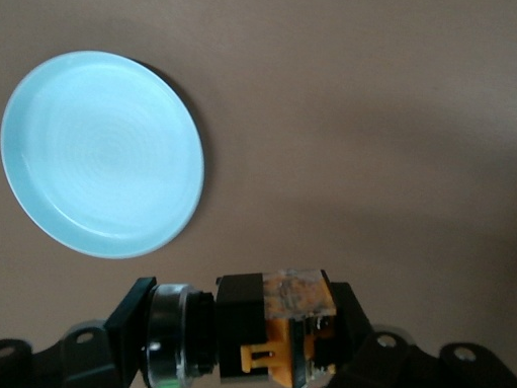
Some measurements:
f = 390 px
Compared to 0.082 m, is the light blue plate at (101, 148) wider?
yes
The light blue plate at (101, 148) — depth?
35.2 cm
